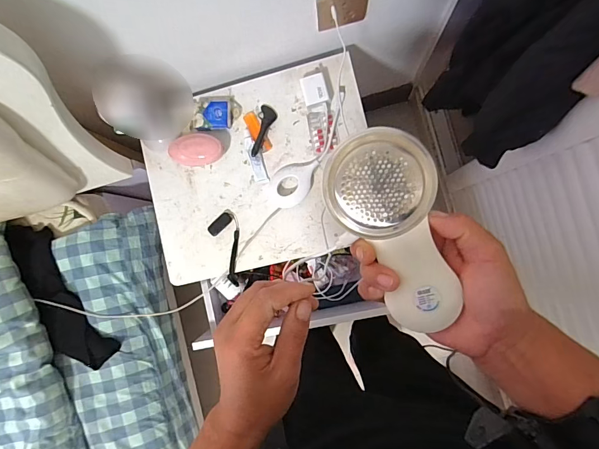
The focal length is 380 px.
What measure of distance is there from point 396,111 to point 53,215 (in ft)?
3.152

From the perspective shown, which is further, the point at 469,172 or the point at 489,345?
the point at 469,172

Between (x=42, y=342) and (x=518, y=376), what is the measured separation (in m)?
0.844

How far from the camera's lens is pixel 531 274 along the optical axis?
754 millimetres

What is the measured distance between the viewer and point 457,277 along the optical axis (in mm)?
271

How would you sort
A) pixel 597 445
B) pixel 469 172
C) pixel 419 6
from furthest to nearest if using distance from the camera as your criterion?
pixel 469 172 > pixel 419 6 > pixel 597 445

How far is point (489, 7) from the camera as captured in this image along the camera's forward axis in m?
0.560

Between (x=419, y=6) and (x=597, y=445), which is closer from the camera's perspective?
(x=597, y=445)

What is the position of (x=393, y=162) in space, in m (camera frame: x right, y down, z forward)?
(0.054, -0.036, 0.221)

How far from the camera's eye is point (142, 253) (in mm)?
834

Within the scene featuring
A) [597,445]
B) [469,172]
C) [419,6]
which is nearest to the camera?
[597,445]

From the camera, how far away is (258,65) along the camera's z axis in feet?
2.649

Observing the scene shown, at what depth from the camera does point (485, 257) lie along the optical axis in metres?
0.258

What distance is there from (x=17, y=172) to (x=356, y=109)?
23.36 inches

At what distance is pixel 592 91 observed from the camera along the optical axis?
453 mm

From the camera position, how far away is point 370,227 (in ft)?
0.758

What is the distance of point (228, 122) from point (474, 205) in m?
0.613

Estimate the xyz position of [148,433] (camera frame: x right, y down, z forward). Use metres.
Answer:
(-0.321, 0.445, 0.796)

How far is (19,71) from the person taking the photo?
1.470 feet

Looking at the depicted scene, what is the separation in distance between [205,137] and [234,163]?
0.076 meters

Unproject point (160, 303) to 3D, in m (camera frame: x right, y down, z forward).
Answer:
(-0.321, 0.182, 0.864)

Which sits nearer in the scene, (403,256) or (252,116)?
(403,256)

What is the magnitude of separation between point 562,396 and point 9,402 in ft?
3.072
